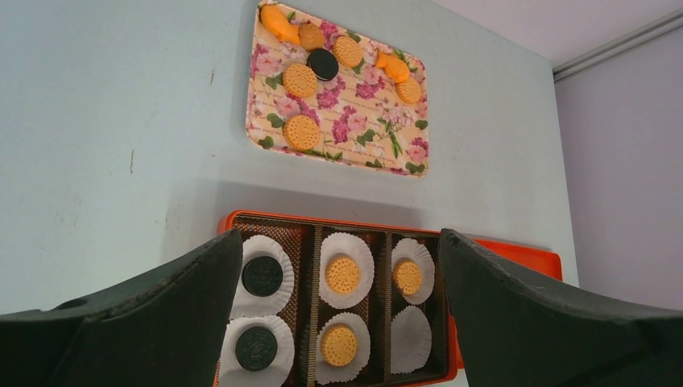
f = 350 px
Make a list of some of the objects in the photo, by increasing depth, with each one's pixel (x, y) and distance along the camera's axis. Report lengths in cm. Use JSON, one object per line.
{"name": "black cookie", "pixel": [257, 347], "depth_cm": 38.4}
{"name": "white paper liner", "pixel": [245, 304], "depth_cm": 38.9}
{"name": "black cookie", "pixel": [262, 276], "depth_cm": 40.2}
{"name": "yellow round cookie", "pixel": [339, 344], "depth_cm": 43.2}
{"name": "white paper liner", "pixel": [355, 364], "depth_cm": 43.4}
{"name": "yellow round cookie", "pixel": [342, 274], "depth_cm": 45.2}
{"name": "white paper liner", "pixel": [335, 244], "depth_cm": 45.5}
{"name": "yellow round cookie", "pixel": [301, 132], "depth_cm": 45.9}
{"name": "orange toy", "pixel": [272, 18], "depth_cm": 46.4}
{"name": "yellow round cookie", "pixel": [298, 78], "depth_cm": 47.0}
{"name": "yellow round cookie", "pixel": [312, 38], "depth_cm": 49.3}
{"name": "white paper liner", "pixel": [411, 332], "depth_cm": 49.4}
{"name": "black cookie", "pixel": [323, 62], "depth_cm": 49.4}
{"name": "yellow round cookie", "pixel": [407, 275], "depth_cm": 49.5}
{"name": "white paper liner", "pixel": [407, 248], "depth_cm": 49.8}
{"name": "yellow round cookie", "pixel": [348, 52], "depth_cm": 52.2}
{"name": "floral tray", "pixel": [362, 121], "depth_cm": 52.5}
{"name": "orange toy", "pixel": [394, 67], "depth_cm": 55.6}
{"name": "yellow round cookie", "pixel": [410, 91], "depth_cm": 57.2}

